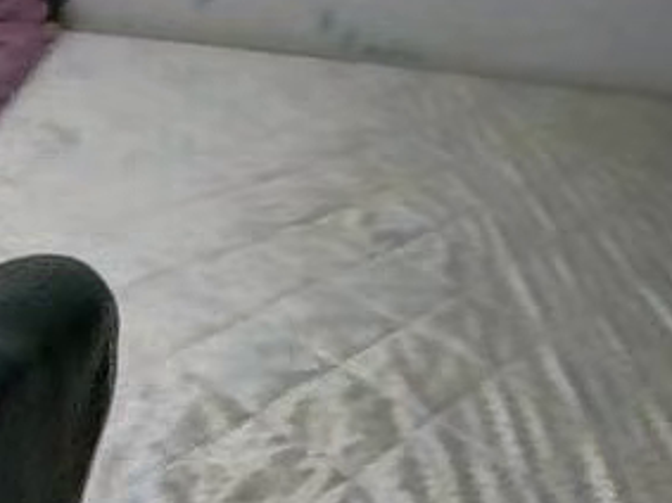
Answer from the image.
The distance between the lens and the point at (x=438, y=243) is 102.7 cm.
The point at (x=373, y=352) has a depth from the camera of 83.6 cm.
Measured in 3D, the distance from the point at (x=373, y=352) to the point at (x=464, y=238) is 25.6 cm.
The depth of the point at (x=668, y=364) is 88.5 cm.
